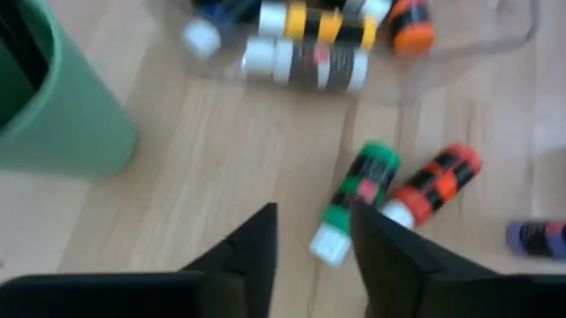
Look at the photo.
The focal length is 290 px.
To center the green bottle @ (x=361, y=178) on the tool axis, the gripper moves 5 centimetres to the right and 3 centimetres down.
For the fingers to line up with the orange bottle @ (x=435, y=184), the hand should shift 11 centimetres to the right.
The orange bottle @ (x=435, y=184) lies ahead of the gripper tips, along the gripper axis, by 11 centimetres.
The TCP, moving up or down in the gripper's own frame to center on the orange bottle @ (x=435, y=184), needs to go 4 centimetres down.
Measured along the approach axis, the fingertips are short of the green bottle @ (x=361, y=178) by 11 centimetres.
